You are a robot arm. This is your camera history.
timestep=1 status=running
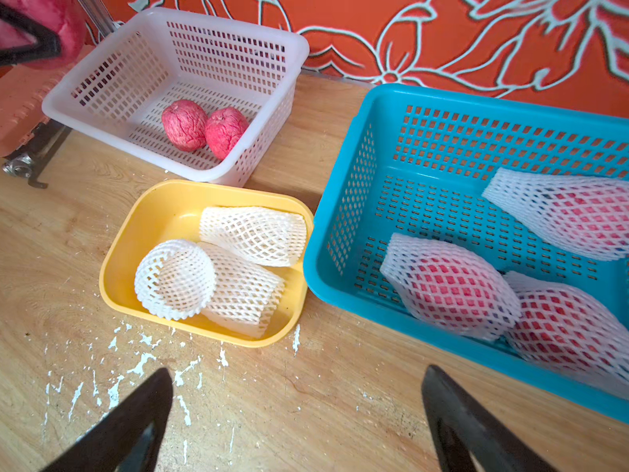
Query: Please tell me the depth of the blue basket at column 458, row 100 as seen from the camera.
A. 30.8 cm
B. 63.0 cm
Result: A
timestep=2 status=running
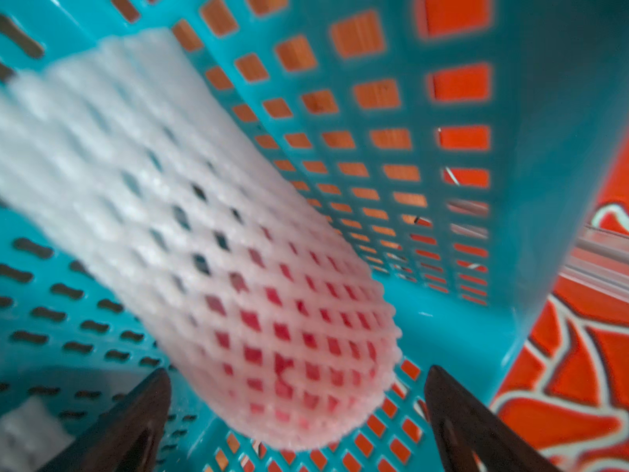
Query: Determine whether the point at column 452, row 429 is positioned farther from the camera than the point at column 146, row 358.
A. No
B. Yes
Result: A
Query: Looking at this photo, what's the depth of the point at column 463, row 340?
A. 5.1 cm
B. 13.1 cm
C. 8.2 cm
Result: B
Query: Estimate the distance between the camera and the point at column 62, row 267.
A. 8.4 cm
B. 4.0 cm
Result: A
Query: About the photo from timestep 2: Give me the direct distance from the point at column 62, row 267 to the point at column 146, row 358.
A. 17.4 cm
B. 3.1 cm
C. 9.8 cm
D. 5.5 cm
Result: D
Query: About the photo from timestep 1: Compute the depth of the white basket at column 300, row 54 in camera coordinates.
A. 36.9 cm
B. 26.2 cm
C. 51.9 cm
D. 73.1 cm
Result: A
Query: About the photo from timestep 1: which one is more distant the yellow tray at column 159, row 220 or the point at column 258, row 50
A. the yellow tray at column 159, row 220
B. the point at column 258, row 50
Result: B
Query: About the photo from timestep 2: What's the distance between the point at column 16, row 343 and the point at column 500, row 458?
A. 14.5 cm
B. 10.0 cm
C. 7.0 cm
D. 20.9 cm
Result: A
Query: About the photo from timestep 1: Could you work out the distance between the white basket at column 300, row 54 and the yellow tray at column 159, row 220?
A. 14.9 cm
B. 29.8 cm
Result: B
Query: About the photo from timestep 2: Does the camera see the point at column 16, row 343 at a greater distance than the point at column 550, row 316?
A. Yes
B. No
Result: B
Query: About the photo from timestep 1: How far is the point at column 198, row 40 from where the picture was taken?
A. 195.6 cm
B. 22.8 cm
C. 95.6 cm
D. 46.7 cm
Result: D
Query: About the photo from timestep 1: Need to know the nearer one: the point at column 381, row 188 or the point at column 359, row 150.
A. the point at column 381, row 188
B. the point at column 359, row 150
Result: B
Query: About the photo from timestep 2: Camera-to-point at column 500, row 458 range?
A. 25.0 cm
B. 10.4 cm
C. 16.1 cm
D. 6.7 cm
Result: D
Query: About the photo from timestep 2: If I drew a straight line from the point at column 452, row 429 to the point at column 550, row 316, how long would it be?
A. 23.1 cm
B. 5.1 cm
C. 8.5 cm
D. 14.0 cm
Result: A
